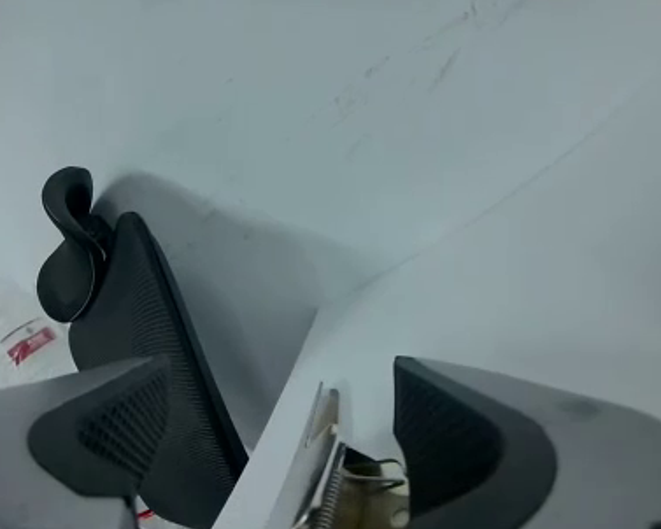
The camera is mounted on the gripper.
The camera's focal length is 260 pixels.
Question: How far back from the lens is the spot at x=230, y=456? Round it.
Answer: As far as I can tell, the spot at x=230, y=456 is 21 centimeters from the camera.

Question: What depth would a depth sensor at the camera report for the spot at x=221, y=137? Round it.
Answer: From the lens, the spot at x=221, y=137 is about 28 centimeters away.

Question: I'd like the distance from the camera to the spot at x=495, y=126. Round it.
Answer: Along the camera's viewing axis, the spot at x=495, y=126 is 22 centimeters out.

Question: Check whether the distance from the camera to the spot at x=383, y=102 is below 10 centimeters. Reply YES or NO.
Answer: NO

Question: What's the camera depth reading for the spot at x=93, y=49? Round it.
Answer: The camera's distance to the spot at x=93, y=49 comes out to 24 centimeters.

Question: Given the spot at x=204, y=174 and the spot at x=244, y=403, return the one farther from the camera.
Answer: Checking the spot at x=204, y=174 against the spot at x=244, y=403, the farther from the camera turns out to be the spot at x=244, y=403.

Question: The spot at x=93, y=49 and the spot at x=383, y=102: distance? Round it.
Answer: In the real scene, the spot at x=93, y=49 and the spot at x=383, y=102 are separated by 47 centimeters, point to point.

